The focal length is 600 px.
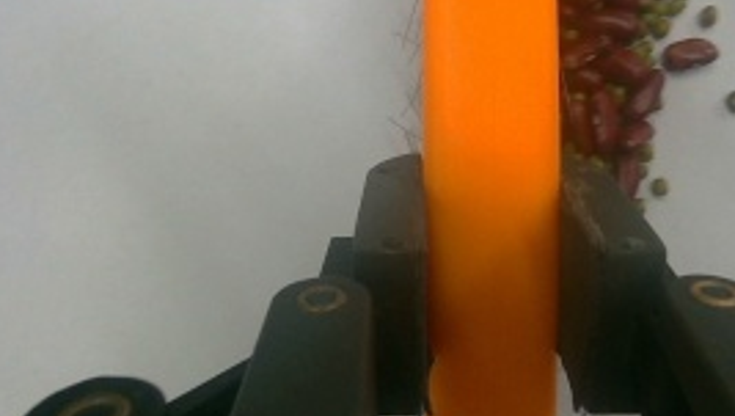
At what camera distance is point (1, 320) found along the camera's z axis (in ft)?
0.638

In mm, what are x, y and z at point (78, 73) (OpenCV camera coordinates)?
(-89, -42, 199)

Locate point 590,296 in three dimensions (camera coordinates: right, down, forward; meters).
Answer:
(0.027, 0.011, 0.071)

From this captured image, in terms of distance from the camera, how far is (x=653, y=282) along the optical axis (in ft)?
0.226

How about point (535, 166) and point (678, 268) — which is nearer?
point (535, 166)

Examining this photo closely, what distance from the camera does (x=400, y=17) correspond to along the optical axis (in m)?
0.173

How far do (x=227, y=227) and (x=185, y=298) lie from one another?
0.024 meters

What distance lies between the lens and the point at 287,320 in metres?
0.069

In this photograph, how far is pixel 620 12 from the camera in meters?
0.154

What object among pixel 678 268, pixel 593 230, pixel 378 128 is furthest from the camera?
pixel 378 128

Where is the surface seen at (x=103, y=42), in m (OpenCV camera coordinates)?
(-0.082, -0.052, 0.198)

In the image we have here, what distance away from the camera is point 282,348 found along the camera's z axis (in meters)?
0.064

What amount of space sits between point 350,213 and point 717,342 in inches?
4.71

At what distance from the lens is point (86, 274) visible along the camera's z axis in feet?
0.621

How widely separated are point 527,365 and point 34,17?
196 millimetres

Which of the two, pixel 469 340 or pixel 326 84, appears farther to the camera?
pixel 326 84

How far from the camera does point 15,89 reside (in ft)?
0.668

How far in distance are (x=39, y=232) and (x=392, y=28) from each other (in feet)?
0.406

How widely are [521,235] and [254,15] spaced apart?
13.5 cm

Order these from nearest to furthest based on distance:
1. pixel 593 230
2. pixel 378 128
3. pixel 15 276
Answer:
1. pixel 593 230
2. pixel 378 128
3. pixel 15 276

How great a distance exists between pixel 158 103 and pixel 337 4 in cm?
6.2

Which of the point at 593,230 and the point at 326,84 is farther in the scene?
the point at 326,84

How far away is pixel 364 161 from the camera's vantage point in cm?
17.1
